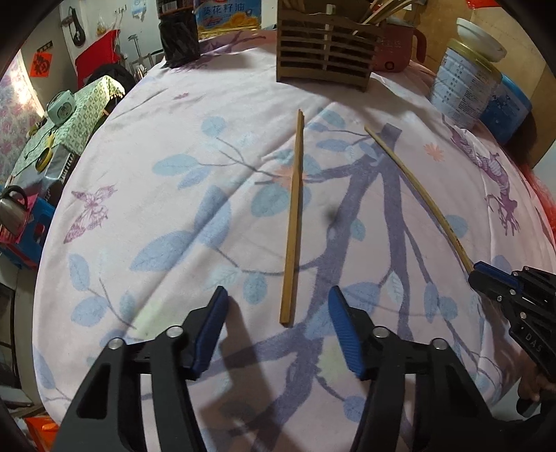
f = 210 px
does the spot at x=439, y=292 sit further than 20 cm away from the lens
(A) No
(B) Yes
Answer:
(A)
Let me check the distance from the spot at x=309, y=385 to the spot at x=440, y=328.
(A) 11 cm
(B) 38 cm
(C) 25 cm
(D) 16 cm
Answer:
(A)
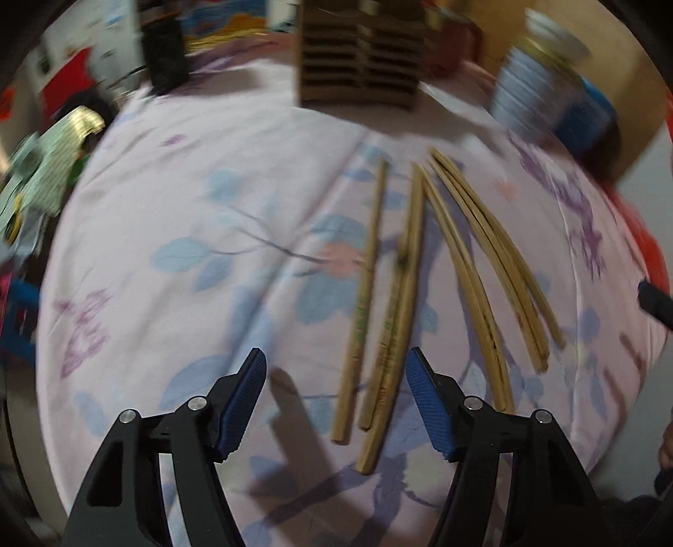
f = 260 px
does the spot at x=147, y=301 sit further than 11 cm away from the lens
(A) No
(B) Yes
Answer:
(B)
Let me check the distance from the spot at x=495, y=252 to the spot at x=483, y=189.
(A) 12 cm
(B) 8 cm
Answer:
(B)
